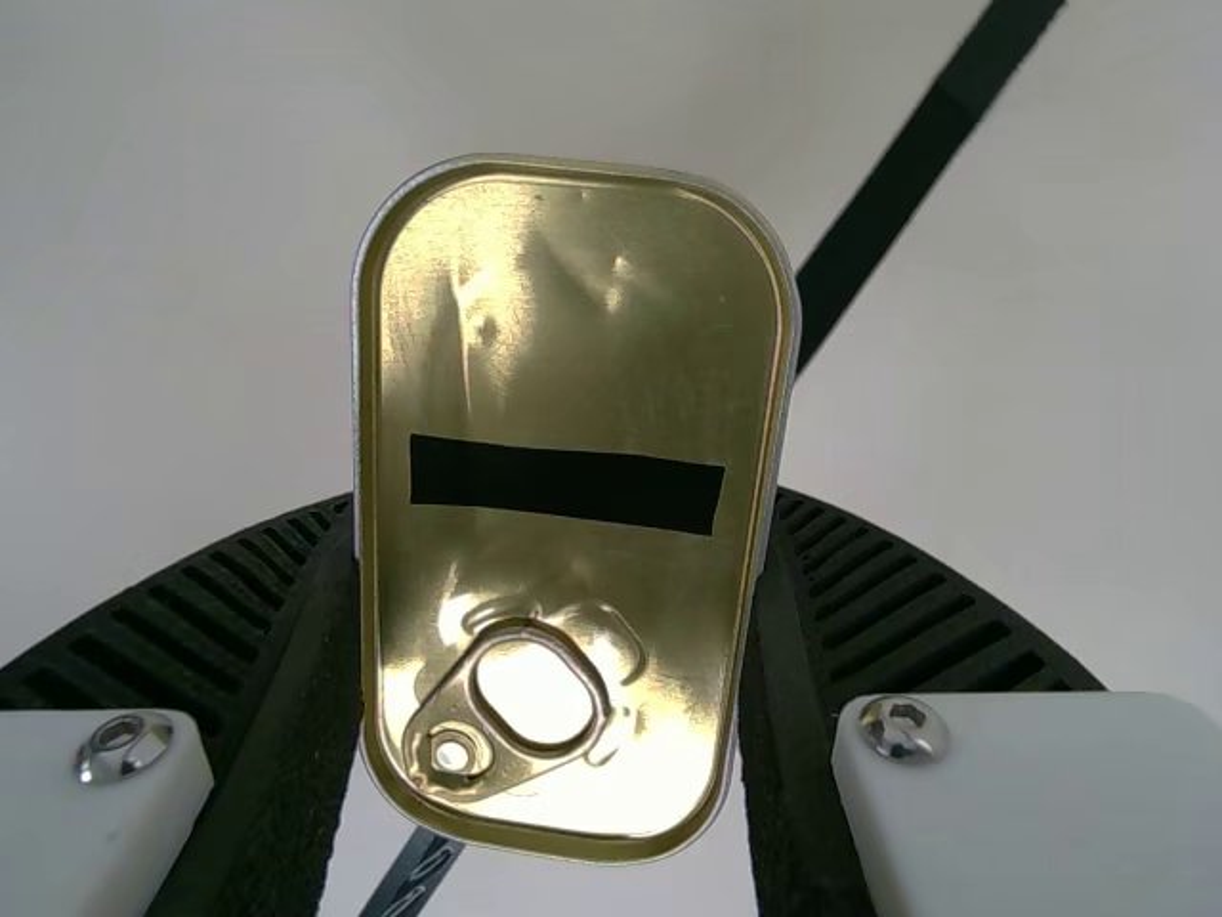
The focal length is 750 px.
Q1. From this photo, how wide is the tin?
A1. 5.4 centimetres

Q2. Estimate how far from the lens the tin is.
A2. 9.4 centimetres

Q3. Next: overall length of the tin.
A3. 9.3 centimetres

